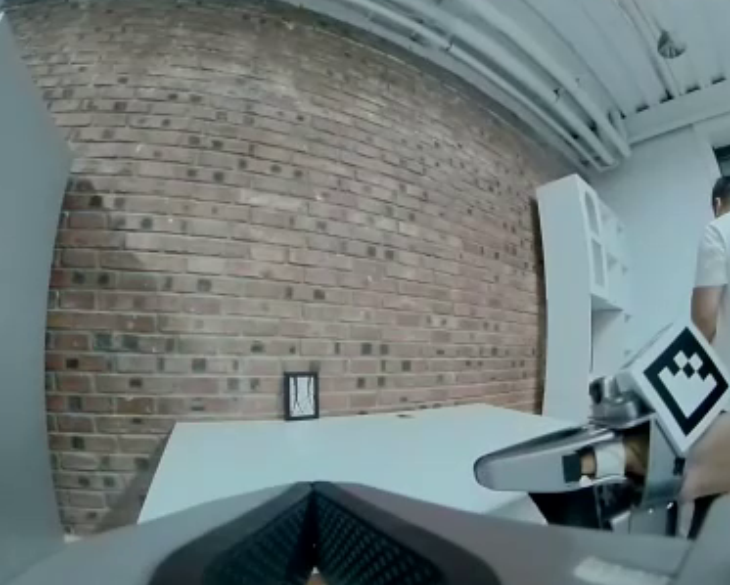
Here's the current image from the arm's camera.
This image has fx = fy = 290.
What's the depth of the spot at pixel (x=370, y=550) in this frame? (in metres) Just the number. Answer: 0.064
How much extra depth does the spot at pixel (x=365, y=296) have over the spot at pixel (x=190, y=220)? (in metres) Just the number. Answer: 0.269
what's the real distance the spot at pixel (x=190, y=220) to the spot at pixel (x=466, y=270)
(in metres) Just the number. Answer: 1.133
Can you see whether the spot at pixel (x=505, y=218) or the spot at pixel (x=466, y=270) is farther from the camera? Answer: spot at pixel (x=505, y=218)
